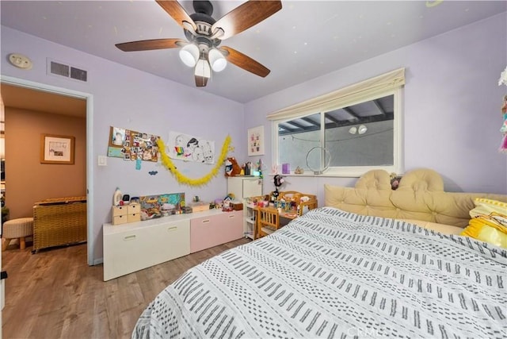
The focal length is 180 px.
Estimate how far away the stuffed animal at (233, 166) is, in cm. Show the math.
Endpoints: (232, 156), (232, 176)
Actual size: about 35.4 cm
Apparent size = 176 - 156 = 20 px
Depth = focal length * actual size / apparent size = 180 * 35.4 / 20 = 318.6 cm
